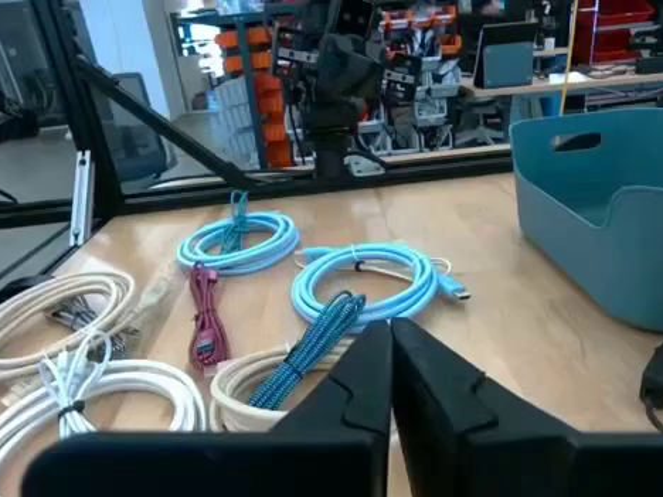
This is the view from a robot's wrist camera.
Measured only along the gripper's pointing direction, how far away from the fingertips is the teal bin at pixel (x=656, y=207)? 18.6 cm forward.
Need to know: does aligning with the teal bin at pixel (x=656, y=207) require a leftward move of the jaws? no
